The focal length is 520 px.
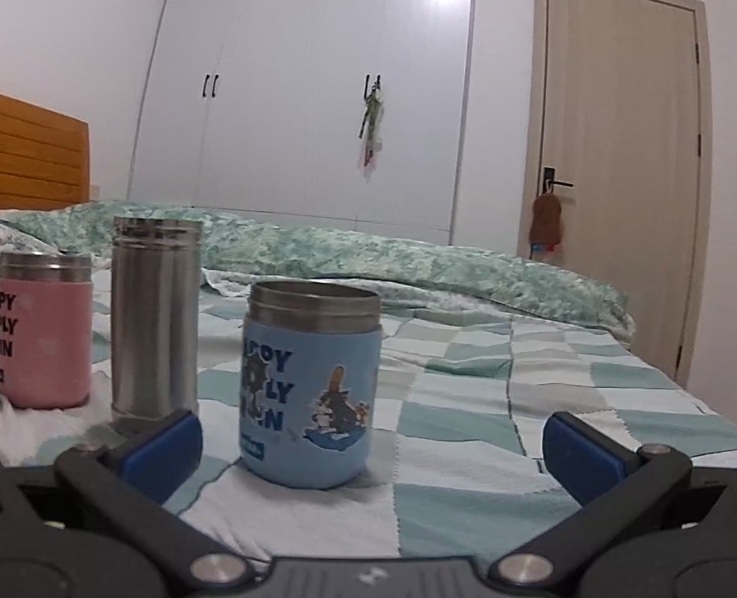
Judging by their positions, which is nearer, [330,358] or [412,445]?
[330,358]

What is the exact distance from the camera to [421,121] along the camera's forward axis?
2.328 m

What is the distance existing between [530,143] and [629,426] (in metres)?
2.085

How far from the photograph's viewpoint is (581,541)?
0.063m

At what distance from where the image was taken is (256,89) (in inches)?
97.02

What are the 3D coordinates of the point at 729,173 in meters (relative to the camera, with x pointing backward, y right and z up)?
(-1.947, 1.666, 0.574)

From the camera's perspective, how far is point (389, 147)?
2.362 m

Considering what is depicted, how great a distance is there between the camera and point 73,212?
4.952ft

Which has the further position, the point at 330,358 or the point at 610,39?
the point at 610,39

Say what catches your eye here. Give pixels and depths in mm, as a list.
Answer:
- pink cup (45, 333): 320 mm
- blue cup (311, 382): 272 mm
- tall steel cup (156, 322): 315 mm

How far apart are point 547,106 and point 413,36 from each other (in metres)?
0.725

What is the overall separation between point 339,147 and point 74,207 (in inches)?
50.39

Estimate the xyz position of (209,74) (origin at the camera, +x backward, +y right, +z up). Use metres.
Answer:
(-2.509, -0.850, 1.191)

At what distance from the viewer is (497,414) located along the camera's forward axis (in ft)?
1.497

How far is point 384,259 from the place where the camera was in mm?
1199

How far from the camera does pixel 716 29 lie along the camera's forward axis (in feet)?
6.506

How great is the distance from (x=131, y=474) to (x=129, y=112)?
2.923 metres

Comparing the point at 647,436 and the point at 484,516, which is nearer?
the point at 484,516
